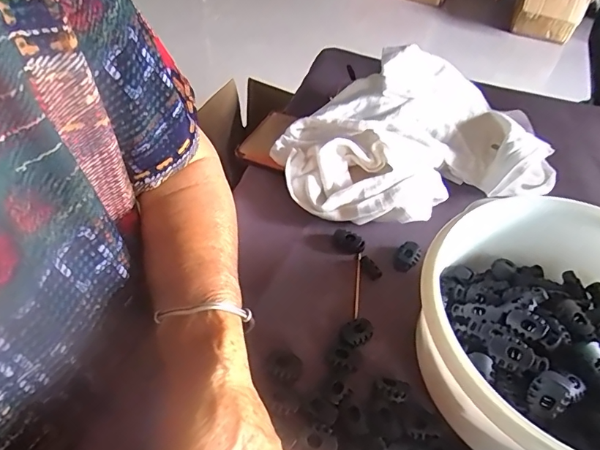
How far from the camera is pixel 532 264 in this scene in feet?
1.006

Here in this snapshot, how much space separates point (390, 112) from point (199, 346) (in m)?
0.268

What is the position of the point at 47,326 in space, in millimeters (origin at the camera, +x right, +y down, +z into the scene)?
(-132, 53, 227)

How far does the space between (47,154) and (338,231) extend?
0.206 metres

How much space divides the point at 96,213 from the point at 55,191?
25mm

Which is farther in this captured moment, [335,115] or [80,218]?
[335,115]

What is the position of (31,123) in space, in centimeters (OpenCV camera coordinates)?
(-12.6, -4.8, 20.4)

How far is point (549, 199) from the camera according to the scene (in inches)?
10.72

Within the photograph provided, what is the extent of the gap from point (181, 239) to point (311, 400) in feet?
0.412

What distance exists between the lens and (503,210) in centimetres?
27.5

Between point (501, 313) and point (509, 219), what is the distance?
0.064 m

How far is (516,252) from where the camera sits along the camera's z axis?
30.3cm

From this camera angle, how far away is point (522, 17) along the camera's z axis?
1.611 metres

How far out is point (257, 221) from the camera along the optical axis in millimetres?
346

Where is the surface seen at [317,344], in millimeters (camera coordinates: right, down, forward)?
(12, 78, 284)

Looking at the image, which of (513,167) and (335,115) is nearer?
(513,167)

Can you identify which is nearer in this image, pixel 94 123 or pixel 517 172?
pixel 94 123

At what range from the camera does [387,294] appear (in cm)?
31.5

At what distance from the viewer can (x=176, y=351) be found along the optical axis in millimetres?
235

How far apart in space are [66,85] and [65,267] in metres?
0.097

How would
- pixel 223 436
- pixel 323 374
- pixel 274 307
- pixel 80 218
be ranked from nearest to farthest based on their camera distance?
pixel 223 436
pixel 80 218
pixel 323 374
pixel 274 307

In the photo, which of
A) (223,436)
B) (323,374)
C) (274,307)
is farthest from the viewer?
(274,307)

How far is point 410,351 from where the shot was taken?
0.281 metres
